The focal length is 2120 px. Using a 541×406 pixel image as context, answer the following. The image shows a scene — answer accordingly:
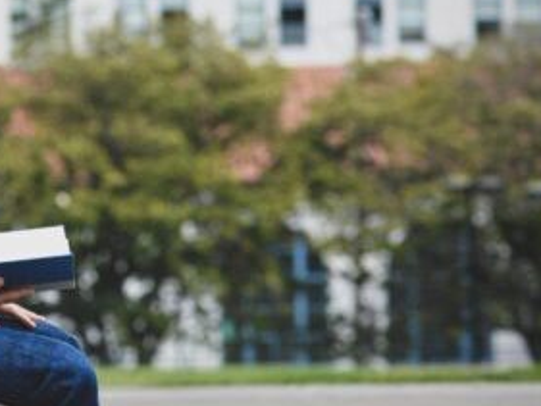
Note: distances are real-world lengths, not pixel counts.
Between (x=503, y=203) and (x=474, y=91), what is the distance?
10.8m

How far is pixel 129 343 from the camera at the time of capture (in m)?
33.4

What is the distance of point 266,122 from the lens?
128ft

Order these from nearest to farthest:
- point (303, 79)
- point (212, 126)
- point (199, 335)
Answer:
point (199, 335) < point (212, 126) < point (303, 79)

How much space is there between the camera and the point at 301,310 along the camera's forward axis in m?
36.3

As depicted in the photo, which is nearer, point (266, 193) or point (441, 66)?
point (266, 193)

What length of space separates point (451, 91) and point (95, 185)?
1016cm

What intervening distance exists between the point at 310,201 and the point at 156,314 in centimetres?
592

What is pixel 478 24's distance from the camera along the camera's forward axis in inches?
3075

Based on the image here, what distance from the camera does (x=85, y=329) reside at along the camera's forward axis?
3358 cm

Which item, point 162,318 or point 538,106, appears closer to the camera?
point 162,318

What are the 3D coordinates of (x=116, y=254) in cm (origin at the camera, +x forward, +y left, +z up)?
(3478, 253, -85)

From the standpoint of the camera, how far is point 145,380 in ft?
37.3

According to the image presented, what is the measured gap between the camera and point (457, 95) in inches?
1717

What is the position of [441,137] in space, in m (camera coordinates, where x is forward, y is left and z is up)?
(38.95, -3.12, 1.20)

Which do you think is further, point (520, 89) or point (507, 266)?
point (520, 89)

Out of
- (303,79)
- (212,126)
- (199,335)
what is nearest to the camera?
(199,335)

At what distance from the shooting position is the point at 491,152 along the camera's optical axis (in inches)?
1635

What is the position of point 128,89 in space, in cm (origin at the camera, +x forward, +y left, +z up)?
(3724, 250, 200)

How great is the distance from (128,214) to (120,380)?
23.0m

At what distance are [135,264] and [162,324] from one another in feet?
6.72

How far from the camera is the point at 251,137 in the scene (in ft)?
128

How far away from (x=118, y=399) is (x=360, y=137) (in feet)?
96.5
